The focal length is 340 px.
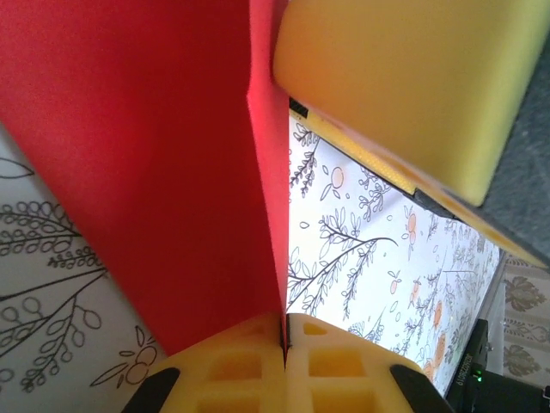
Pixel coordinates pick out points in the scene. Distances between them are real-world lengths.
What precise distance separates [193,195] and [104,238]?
2.2 centimetres

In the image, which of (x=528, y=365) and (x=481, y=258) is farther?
(x=528, y=365)

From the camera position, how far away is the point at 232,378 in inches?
2.80

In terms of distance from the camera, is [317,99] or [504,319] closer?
[317,99]

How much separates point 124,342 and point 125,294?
0.036ft

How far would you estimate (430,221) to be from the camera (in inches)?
9.34

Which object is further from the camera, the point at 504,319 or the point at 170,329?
the point at 504,319

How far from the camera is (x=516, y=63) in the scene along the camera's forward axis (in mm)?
38

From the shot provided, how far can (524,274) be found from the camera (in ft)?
1.82

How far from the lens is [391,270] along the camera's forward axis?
7.38 inches

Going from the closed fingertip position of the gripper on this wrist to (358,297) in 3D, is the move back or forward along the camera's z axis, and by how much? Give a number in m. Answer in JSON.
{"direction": "forward", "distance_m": 0.065}

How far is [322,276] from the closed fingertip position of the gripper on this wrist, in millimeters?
44

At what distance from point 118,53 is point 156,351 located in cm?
6.7

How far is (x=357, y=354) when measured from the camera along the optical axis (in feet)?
0.23

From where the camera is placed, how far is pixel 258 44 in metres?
0.06

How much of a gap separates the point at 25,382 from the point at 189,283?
0.04 meters

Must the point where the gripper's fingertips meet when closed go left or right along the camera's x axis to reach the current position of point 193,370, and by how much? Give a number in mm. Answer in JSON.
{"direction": "left", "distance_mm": 18}

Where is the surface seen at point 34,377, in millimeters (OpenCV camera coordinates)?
(-45, 31, 61)

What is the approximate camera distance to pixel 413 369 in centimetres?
6.2

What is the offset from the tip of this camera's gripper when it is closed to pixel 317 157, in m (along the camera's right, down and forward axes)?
(0.013, -0.053, 0.032)

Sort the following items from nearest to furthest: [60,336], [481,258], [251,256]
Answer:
1. [60,336]
2. [251,256]
3. [481,258]

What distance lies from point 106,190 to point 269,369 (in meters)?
0.05

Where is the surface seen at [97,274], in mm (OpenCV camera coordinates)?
(-37, 14, 69)

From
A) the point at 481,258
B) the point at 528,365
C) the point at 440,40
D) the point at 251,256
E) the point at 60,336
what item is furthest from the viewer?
the point at 528,365

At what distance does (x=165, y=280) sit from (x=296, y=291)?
56mm

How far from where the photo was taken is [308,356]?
68mm

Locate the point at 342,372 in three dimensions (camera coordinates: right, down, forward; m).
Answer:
(0.014, 0.036, 0.072)
